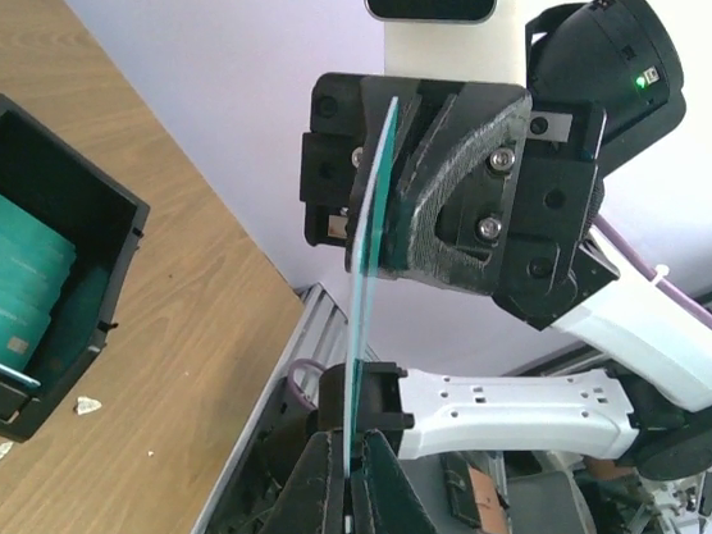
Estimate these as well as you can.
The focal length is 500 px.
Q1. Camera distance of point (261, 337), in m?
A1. Roughly 0.567 m.

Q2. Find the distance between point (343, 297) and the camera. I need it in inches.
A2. Somewhere near 29.5 in.

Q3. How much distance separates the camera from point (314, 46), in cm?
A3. Looks like 58.6 cm.

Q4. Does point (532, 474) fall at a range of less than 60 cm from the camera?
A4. no

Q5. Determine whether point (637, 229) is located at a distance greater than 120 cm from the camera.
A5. no

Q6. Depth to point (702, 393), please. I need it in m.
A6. About 0.370 m from the camera.

